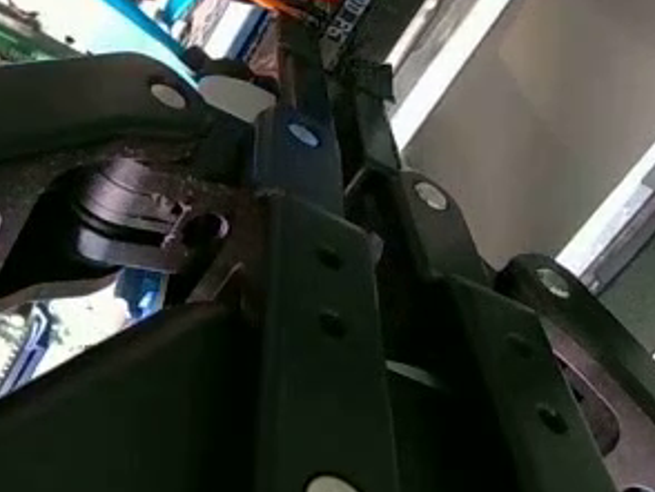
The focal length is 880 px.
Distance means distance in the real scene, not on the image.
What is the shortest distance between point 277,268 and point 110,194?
0.030m

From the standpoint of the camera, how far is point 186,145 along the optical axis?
0.108 metres

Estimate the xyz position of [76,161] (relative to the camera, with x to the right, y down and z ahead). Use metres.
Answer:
(-0.028, -0.009, 0.096)

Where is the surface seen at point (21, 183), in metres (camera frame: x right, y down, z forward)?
(-0.032, -0.006, 0.090)

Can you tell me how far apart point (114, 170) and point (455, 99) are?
22.8 cm

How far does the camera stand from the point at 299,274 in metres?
0.090

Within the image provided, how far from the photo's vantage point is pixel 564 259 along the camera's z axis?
177mm

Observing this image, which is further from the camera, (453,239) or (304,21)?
(304,21)

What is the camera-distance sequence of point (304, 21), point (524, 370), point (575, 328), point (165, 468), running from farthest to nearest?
point (304, 21)
point (575, 328)
point (524, 370)
point (165, 468)

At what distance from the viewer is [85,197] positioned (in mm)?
107

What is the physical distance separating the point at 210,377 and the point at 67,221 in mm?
37

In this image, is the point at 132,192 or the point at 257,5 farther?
the point at 257,5

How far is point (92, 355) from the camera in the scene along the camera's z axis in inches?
3.15

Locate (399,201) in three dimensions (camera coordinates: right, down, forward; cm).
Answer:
(1.0, -0.6, 12.4)

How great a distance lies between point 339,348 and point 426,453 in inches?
0.58

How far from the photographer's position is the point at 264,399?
74 millimetres

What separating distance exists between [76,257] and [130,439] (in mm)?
44

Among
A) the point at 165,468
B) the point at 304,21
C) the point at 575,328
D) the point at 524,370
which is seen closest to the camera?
the point at 165,468

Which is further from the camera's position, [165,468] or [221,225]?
[221,225]

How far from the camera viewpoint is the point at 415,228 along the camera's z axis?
0.119 meters

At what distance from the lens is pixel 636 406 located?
0.110m

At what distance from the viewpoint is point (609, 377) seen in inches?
4.45

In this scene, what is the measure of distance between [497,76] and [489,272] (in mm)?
178
